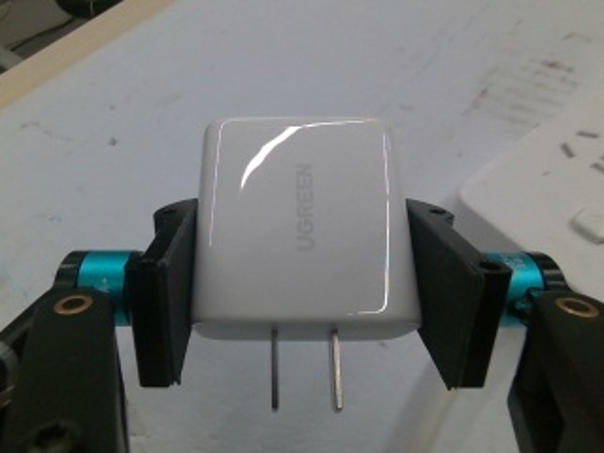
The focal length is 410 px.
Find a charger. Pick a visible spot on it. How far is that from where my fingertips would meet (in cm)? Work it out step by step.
Where the fingertips would meet: pixel (300, 249), depth ≈ 11.2 cm
Charger: pixel (304, 272), depth ≈ 9.4 cm
Forward = object depth - fingertip depth = 9.4 - 11.2 = -1.8 cm
Right of the fingertips ≈ -0.1 cm
Down from the fingertips ≈ 0.4 cm
Straight-line distance = √(forward² + right² + down²) = √((-1.8)² + (-0.1)² + 0.4²) = 1.8 cm
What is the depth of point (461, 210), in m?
0.163
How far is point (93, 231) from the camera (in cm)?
21.0
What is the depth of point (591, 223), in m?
0.145
